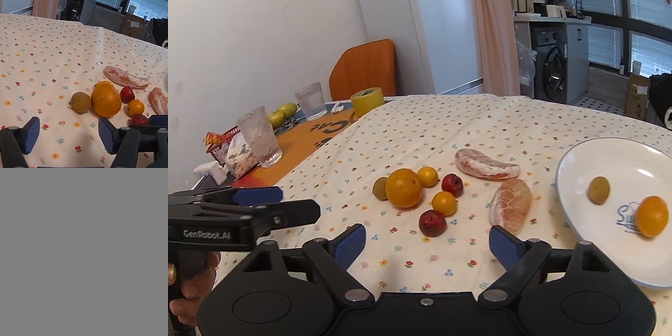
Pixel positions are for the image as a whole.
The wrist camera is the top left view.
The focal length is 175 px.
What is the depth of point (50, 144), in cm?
17.8
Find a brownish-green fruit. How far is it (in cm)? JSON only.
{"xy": [81, 102], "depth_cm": 21.7}
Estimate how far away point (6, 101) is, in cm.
19.5
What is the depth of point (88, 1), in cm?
222.9
